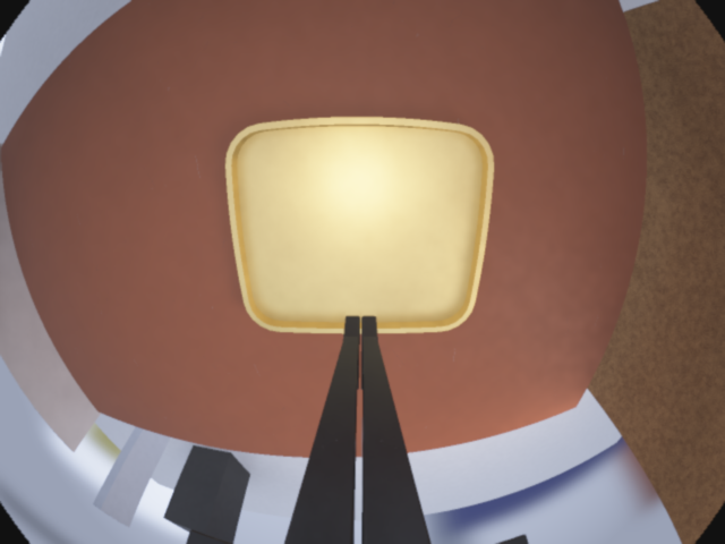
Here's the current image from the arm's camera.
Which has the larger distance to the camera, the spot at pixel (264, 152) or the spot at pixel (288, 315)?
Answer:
the spot at pixel (288, 315)
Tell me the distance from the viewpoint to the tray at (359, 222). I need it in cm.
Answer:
approximately 25 centimetres
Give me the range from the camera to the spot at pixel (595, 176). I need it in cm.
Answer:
approximately 22 centimetres
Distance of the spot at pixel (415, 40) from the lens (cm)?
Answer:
approximately 18 centimetres
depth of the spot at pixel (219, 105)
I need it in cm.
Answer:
approximately 20 centimetres
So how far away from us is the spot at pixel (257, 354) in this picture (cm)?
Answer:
approximately 31 centimetres
